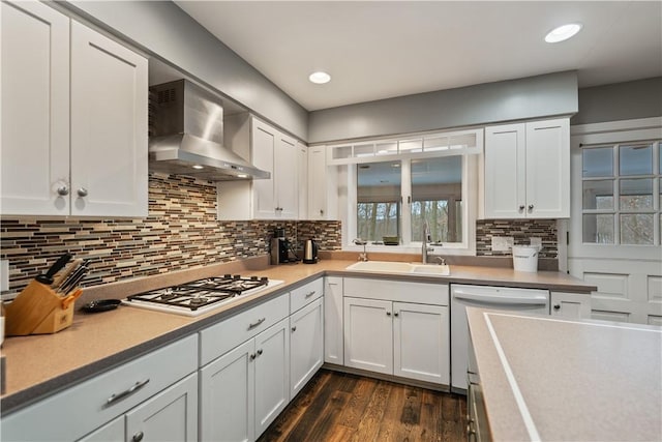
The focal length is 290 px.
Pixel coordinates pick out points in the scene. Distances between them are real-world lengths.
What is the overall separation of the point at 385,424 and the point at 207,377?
1.22 m

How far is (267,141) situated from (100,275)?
1.42 m

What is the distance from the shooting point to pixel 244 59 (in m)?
2.04

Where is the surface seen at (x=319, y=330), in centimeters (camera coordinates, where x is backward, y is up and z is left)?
(-237, -89, 10)

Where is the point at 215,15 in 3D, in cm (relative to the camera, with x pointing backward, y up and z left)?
(-161, 114, 64)

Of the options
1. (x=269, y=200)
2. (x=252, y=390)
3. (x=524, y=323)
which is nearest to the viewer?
(x=524, y=323)

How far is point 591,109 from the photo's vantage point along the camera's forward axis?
2.43 metres

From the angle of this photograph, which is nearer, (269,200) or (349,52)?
(349,52)

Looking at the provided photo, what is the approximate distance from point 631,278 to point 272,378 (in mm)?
2823

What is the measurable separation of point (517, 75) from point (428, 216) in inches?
53.0

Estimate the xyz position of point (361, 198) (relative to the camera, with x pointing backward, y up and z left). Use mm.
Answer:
(-3180, 248, -333)

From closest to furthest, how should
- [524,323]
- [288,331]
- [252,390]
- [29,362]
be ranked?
[29,362] → [524,323] → [252,390] → [288,331]

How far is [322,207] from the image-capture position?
2.93 meters

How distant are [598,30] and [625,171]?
123cm

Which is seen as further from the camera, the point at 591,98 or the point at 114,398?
the point at 591,98

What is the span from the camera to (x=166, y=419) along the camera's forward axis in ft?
3.62

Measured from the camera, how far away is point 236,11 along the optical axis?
1.59 metres

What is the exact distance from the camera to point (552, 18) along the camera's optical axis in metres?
1.64

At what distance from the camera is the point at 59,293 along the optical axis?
3.69ft

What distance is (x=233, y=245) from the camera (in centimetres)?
239

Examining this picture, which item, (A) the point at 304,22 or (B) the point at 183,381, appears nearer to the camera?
(B) the point at 183,381

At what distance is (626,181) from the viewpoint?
2.35 m

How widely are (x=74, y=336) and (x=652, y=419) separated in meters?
1.66
